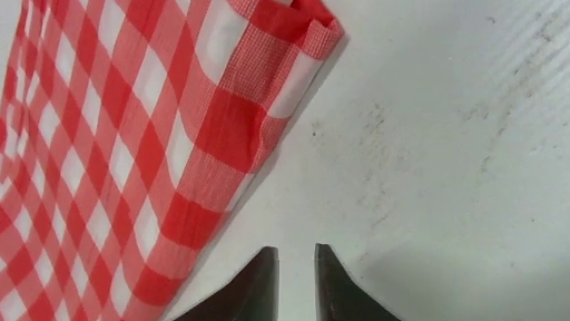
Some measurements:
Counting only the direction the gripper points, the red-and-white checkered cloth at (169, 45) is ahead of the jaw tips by 5.3 in.
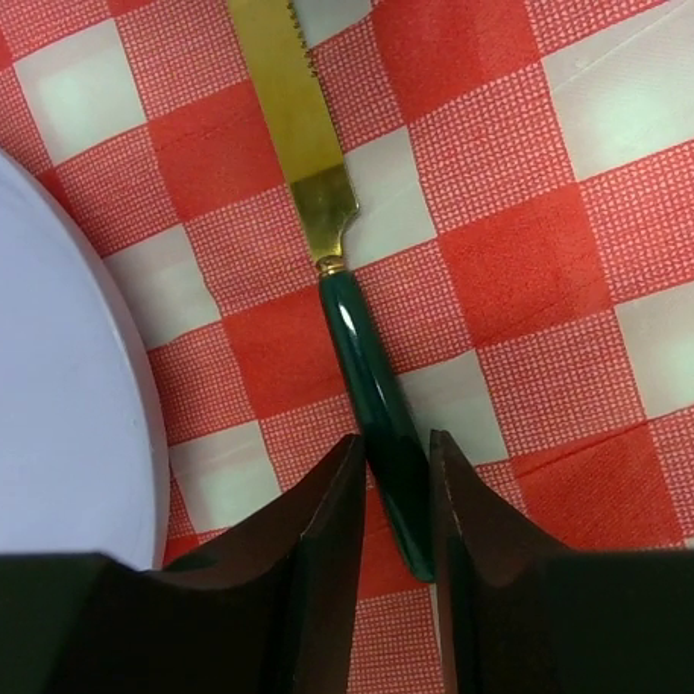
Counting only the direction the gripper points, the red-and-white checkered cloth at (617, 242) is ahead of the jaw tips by 0.9 in.
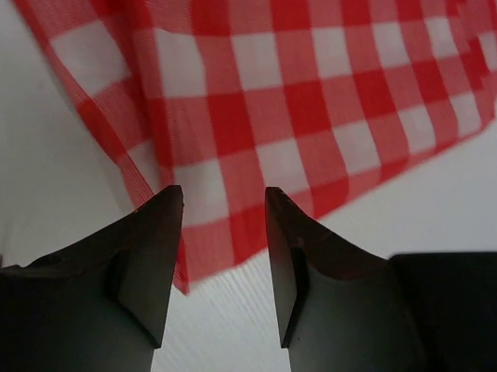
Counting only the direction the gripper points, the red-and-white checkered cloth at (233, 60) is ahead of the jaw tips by 3.5 in.
